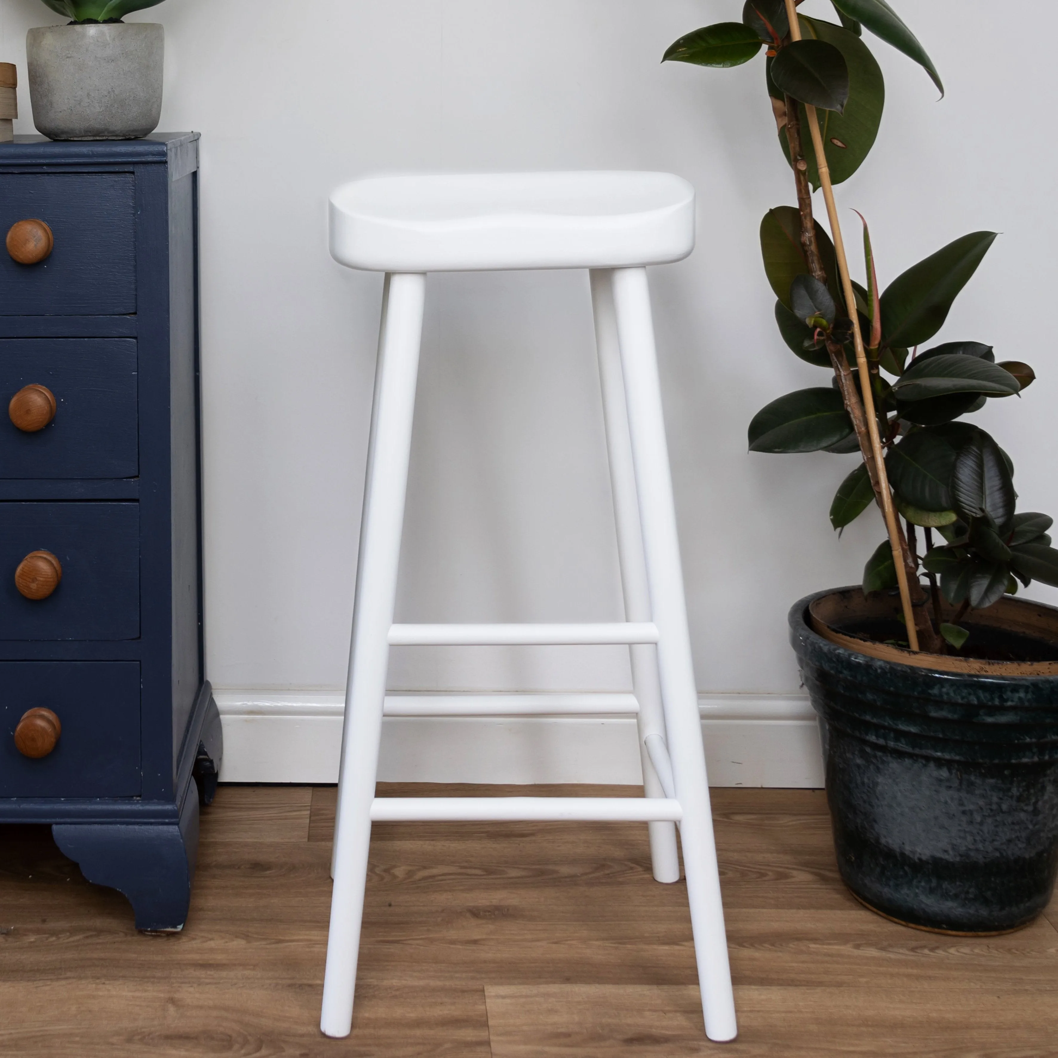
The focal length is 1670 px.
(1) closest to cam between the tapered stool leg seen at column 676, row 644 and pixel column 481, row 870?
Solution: tapered stool leg seen at column 676, row 644
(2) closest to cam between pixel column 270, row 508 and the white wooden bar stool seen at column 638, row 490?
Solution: white wooden bar stool seen at column 638, row 490
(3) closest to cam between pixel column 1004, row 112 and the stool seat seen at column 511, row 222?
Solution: stool seat seen at column 511, row 222
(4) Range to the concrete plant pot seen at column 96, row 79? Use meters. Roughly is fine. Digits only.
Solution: 1.58
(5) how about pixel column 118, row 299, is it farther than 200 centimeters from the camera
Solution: No.
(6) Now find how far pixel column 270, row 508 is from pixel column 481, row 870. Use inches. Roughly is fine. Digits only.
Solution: 19
